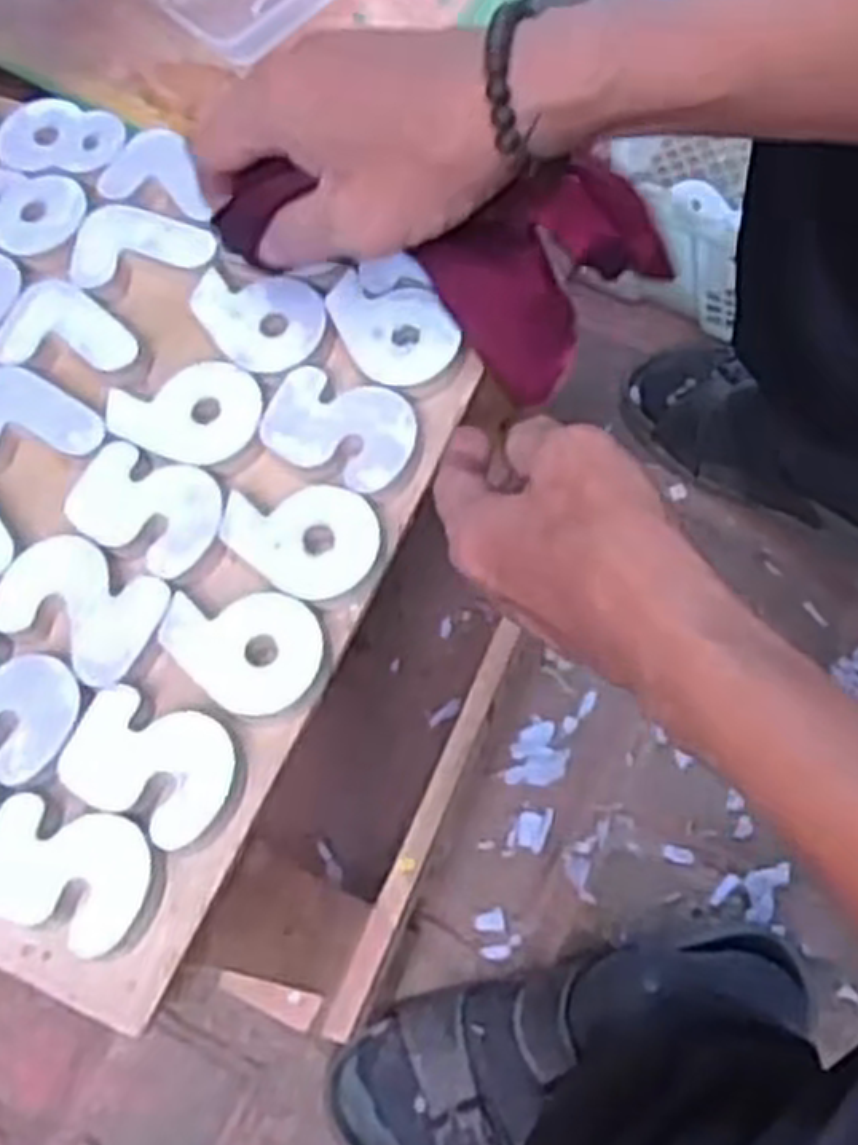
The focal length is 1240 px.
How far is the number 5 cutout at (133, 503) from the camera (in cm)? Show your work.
Endpoints: (82, 471), (213, 543)
True size ~ 5.8 cm
Apparent size = sqrt((213 - 82)**2 + (543 - 471)**2) = 149 px
Depth = focal length * true size / apparent size = 1240 * 5.8 / 149 = 48.3 cm
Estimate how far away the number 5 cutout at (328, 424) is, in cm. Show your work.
Endpoints: (270, 398), (414, 456)
True size ~ 6.1 cm
Apparent size = sqrt((414 - 270)**2 + (456 - 398)**2) = 155 px
Depth = focal length * true size / apparent size = 1240 * 6.1 / 155 = 48.8 cm
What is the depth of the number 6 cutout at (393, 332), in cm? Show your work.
Endpoints: (350, 268), (426, 385)
True size ~ 5.7 cm
Apparent size = sqrt((426 - 350)**2 + (385 - 268)**2) = 140 px
Depth = focal length * true size / apparent size = 1240 * 5.7 / 140 = 50.5 cm
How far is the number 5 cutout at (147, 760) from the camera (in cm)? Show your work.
Endpoints: (80, 720), (227, 807)
True size ~ 6.0 cm
Apparent size = sqrt((227 - 80)**2 + (807 - 720)**2) = 171 px
Depth = focal length * true size / apparent size = 1240 * 6.0 / 171 = 43.5 cm
